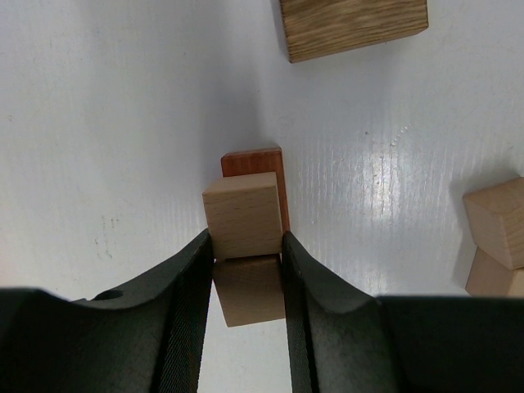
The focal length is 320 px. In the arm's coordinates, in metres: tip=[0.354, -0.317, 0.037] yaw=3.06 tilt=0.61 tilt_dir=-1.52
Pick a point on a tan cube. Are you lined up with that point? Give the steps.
Tan cube: at (242, 211)
Going straight down, the gripper lands at: (248, 236)
Offset right in the picture ≈ 0.001 m
Offset up in the picture ≈ 0.017 m
Picture right, in the arm's axes = (cos(yaw), sin(yaw)) = (cos(3.06), sin(3.06)) = (-0.997, 0.082)
Picture up, in the arm's axes = (-sin(yaw), cos(yaw)) = (-0.082, -0.997)
Move = offset right · picture right + offset up · picture up = 0.001 · (-0.997, 0.082) + 0.017 · (-0.082, -0.997) = (-0.002, -0.017) m
New position = tip + move = (0.354, -0.317) + (-0.002, -0.017) = (0.352, -0.334) m
Distance to move = √((-0.002)² + (-0.017)²) = 0.017 m
Lined up (within 0.02 m)? 0.017 < 0.02, so yes
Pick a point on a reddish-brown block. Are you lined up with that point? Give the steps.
Reddish-brown block: at (252, 161)
Going straight down, the gripper lands at: (248, 236)
Offset right in the picture ≈ 0.000 m
Offset up in the picture ≈ 0.032 m
Picture right, in the arm's axes = (cos(yaw), sin(yaw)) = (cos(3.06), sin(3.06)) = (-0.997, 0.082)
Picture up, in the arm's axes = (-sin(yaw), cos(yaw)) = (-0.082, -0.997)
Move = offset right · picture right + offset up · picture up = 0.000 · (-0.997, 0.082) + 0.032 · (-0.082, -0.997) = (-0.003, -0.032) m
New position = tip + move = (0.354, -0.317) + (-0.003, -0.032) = (0.351, -0.349) m
Distance to move = √((-0.003)² + (-0.032)²) = 0.032 m
Lined up (within 0.02 m)? 0.032 ≥ 0.02, so no
